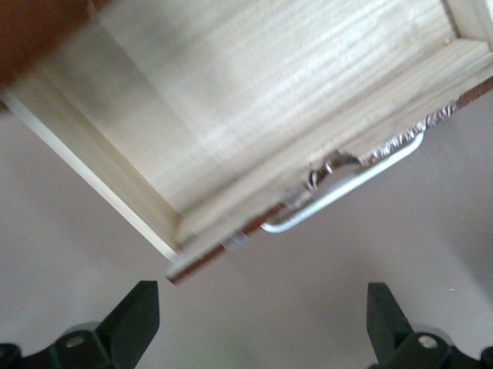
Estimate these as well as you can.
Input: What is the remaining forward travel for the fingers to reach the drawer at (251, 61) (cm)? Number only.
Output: 14.6
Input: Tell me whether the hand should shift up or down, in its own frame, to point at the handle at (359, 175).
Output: up
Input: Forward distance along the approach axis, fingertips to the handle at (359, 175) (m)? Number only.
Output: 0.132
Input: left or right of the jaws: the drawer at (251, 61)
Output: left
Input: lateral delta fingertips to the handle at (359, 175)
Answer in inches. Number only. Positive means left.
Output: -2.8
